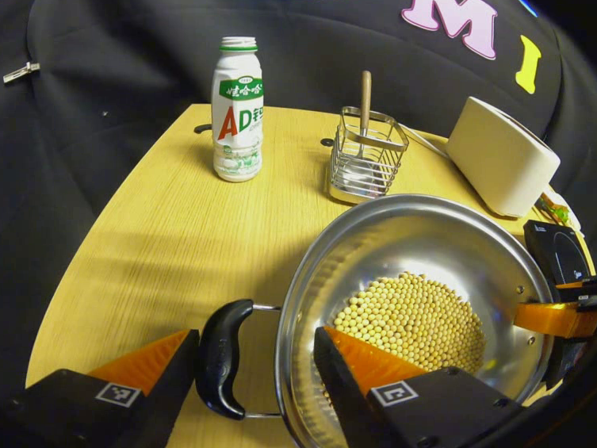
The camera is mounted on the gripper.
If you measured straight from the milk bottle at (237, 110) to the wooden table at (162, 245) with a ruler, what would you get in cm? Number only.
17.7
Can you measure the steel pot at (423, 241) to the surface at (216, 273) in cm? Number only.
19.9
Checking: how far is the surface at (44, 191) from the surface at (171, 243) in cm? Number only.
49.4
